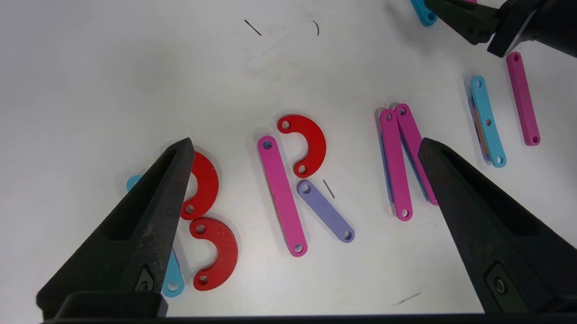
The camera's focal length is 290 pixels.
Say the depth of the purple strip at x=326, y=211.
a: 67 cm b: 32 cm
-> b
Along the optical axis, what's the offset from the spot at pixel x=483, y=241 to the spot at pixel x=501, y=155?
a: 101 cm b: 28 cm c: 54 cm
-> b
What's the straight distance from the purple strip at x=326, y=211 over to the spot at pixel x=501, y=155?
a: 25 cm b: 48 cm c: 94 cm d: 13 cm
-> a
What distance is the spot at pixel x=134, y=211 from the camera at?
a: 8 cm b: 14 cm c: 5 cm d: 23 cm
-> a
